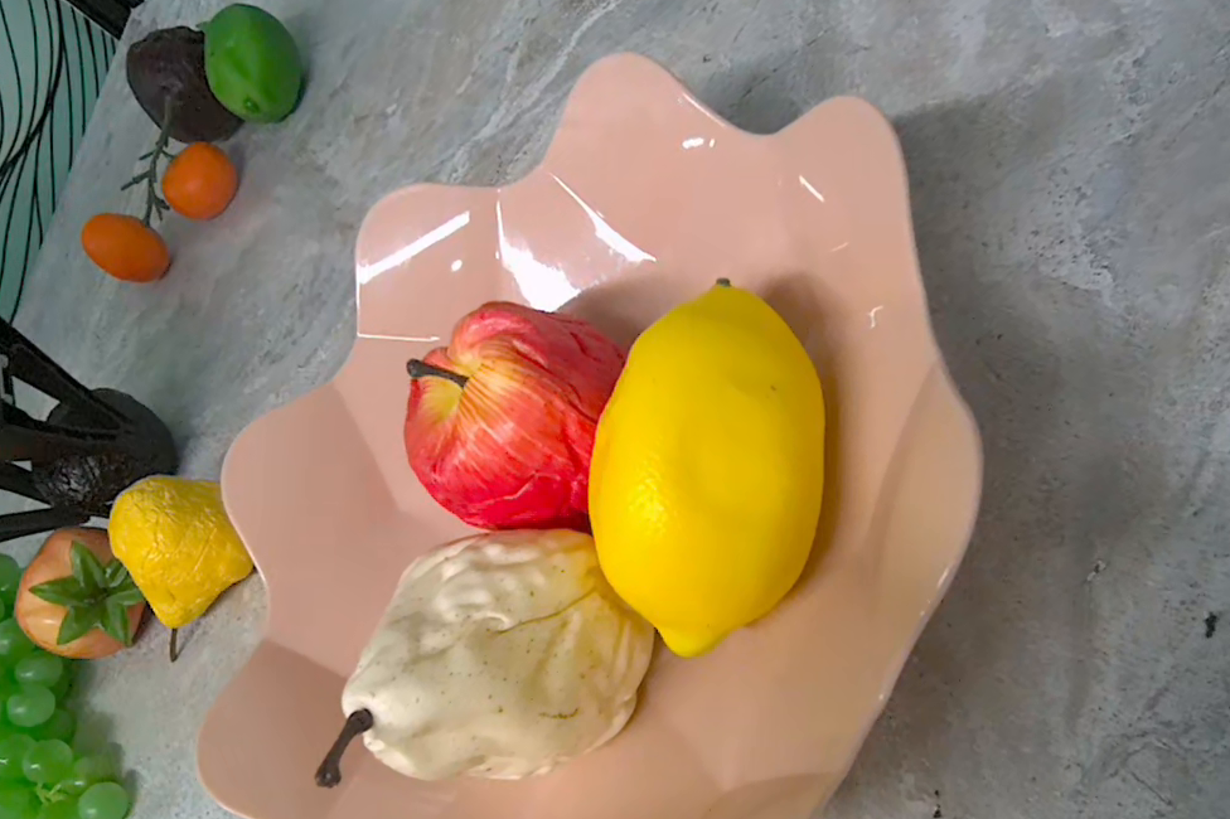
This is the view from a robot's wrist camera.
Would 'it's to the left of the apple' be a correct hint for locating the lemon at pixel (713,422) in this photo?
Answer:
no
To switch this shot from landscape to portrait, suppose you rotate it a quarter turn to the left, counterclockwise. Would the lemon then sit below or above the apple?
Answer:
above
